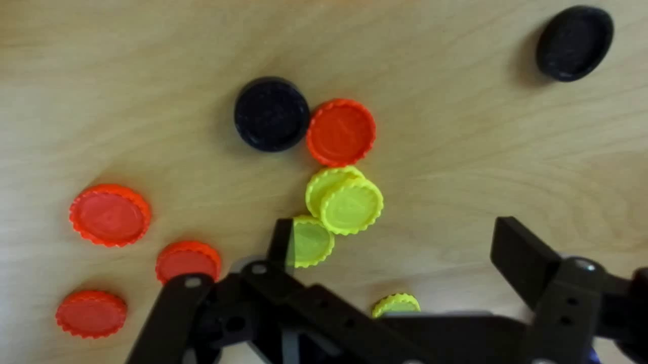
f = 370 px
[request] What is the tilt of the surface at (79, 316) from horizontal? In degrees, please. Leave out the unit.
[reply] 1
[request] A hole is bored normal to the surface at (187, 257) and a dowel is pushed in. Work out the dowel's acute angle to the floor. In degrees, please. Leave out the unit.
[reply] 84
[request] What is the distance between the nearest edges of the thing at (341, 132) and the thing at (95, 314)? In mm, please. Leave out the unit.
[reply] 131
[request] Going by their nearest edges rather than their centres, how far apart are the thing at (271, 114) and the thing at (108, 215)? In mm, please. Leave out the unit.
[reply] 56
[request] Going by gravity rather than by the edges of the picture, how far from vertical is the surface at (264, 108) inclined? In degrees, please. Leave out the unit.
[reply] 88
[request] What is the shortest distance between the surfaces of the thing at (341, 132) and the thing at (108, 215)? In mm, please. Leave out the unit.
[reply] 79
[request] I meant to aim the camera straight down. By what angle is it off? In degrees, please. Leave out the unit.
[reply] 35
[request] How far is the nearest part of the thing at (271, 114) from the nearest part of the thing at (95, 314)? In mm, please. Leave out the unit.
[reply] 117
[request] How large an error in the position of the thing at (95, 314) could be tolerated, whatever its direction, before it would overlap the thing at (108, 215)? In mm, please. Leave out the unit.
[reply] 36
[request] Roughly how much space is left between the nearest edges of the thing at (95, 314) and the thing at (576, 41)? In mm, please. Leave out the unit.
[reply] 240
